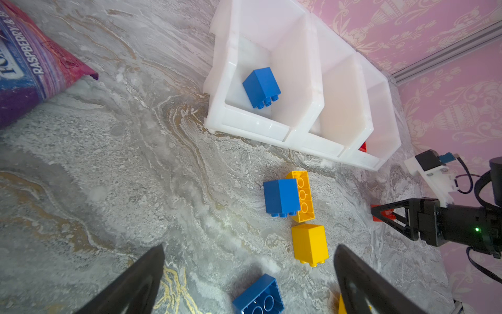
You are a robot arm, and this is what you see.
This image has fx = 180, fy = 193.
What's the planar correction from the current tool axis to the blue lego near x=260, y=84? Right by 15 millimeters, then up by 60 millimeters
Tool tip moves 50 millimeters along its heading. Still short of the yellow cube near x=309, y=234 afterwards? Yes
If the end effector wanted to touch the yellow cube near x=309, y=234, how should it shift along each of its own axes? Right by 77 millimeters, then down by 99 millimeters, then forward by 95 millimeters
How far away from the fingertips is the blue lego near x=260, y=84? 193 millimeters
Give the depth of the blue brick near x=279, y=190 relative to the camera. 215 millimeters
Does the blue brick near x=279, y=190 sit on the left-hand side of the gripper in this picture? No
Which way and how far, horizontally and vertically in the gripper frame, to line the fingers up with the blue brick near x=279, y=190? Right by 38 millimeters, then down by 45 millimeters
